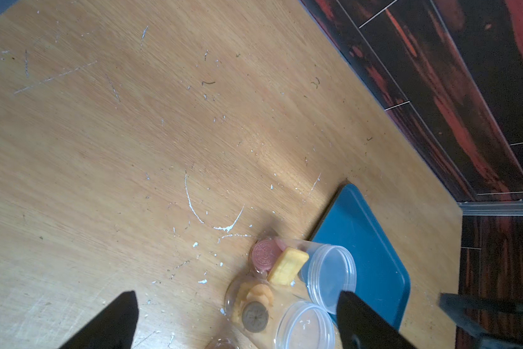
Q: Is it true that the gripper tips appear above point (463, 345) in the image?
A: yes
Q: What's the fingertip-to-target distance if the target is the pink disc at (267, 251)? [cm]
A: 21.4 cm
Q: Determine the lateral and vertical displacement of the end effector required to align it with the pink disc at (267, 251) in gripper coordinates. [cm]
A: right: 4.8 cm; down: 12.9 cm
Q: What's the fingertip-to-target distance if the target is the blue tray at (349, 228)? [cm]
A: 40.4 cm
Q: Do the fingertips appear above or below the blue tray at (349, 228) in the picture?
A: below
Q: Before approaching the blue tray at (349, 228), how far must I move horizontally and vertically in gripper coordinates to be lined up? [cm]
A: right: 23.1 cm; down: 18.0 cm
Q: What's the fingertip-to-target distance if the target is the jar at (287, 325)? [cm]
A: 13.8 cm
